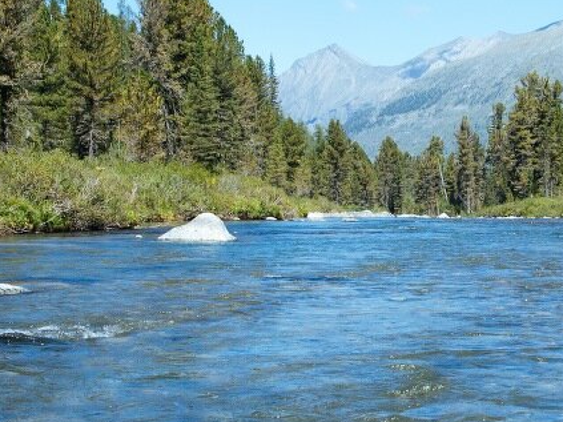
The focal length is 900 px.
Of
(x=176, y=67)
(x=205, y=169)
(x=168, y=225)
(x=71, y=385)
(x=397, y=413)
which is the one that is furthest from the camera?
(x=176, y=67)

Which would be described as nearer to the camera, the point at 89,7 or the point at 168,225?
the point at 168,225

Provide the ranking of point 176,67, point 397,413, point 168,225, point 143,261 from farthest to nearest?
point 176,67 > point 168,225 > point 143,261 > point 397,413

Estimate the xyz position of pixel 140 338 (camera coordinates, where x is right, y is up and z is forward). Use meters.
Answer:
(-1.66, -1.56, 11.61)

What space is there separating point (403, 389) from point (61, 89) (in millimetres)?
73176

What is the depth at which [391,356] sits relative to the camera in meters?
10.1

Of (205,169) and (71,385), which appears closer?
(71,385)

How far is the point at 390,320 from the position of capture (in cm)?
1286

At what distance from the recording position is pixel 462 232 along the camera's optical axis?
42562 millimetres

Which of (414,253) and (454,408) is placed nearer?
(454,408)

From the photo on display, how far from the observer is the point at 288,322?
42.1ft

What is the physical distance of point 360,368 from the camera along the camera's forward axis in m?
9.48

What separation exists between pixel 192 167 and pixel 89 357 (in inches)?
2086

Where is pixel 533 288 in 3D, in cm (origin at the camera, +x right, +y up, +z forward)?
(475, -147, 1661)

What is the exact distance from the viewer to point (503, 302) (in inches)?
573

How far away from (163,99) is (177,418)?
7507cm

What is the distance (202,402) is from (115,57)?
224 feet

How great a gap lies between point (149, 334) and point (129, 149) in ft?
209

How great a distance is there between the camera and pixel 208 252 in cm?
2705

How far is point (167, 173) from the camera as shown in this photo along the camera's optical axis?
54.1m

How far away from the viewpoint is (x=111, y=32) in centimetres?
7518

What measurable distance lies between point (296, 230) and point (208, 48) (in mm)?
41075

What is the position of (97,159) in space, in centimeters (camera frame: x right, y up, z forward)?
(-1018, 300, 5464)
